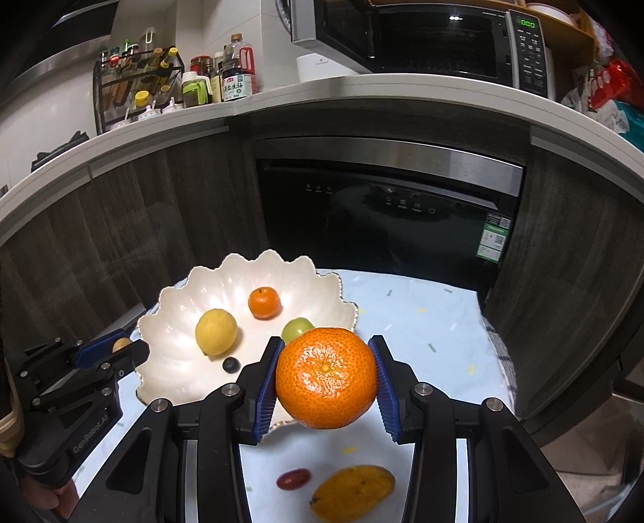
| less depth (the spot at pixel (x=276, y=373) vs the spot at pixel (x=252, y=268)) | the spot at pixel (x=276, y=373) |
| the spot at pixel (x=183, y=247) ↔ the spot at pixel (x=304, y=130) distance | 0.391m |
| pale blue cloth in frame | yes |
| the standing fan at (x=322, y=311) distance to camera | not in the image |
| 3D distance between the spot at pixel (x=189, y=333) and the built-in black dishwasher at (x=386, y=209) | 0.396m |
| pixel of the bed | not in this picture |
